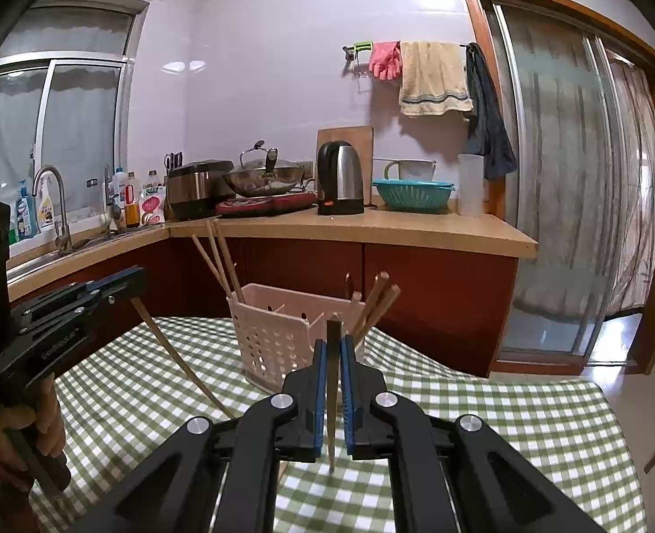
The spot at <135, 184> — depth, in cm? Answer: Around 102.7 centimeters.
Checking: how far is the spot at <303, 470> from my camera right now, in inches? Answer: Looks like 9.4 inches.
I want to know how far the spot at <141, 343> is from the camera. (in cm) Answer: That's 48.1 centimeters.
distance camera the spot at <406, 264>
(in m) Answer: Approximately 0.608 meters.
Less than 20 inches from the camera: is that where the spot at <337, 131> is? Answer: No
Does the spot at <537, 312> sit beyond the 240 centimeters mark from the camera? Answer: No
